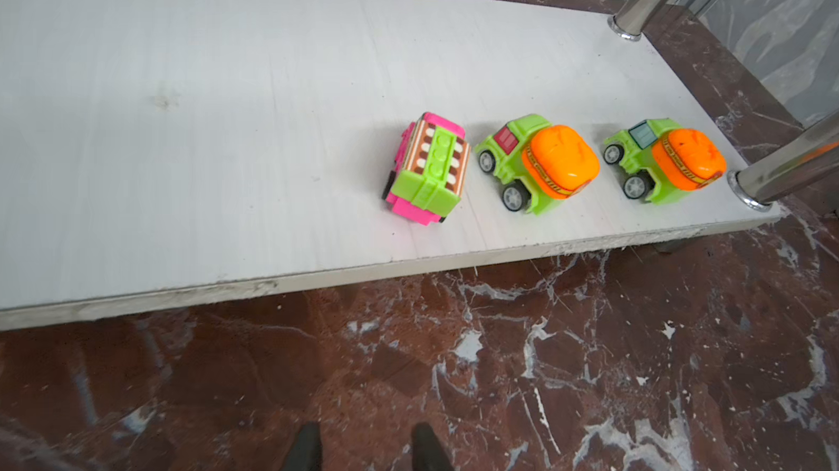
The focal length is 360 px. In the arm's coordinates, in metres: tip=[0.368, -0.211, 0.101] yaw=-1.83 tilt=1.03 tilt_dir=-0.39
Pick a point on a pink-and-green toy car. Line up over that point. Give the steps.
Pink-and-green toy car: at (424, 185)
Going straight down, the gripper lands at: (327, 460)
Offset right in the image ≈ 0.021 m
Offset up in the image ≈ 0.082 m
Image right, in the arm's axes = (cos(yaw), sin(yaw)) = (cos(-1.83), sin(-1.83)) = (-0.256, -0.967)
Image up, in the arm's axes = (-sin(yaw), cos(yaw)) = (0.967, -0.256)
Move = offset right · image right + offset up · image up = 0.021 · (-0.256, -0.967) + 0.082 · (0.967, -0.256) = (0.074, -0.041) m
Goal = tip + move = (0.368, -0.211) + (0.074, -0.041) = (0.442, -0.252) m
Distance to move = √(0.074² + (-0.041)²) = 0.085 m
Lined up to begin with (within 0.02 m)? 0.085 ≥ 0.02, so no
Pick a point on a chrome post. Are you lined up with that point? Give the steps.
Chrome post: at (639, 13)
Going straight down, the gripper lands at: (327, 460)
Offset right in the image ≈ 0.227 m
Offset up in the image ≈ 0.292 m
Image right, in the arm's axes = (cos(yaw), sin(yaw)) = (cos(-1.83), sin(-1.83)) = (-0.256, -0.967)
Image up, in the arm's axes = (-sin(yaw), cos(yaw)) = (0.967, -0.256)
Move = offset right · image right + offset up · image up = 0.227 · (-0.256, -0.967) + 0.292 · (0.967, -0.256) = (0.224, -0.294) m
Goal = tip + move = (0.368, -0.211) + (0.224, -0.294) = (0.592, -0.505) m
Distance to move = √(0.224² + (-0.294)²) = 0.370 m
Lined up (within 0.02 m)? 0.370 ≥ 0.02, so no
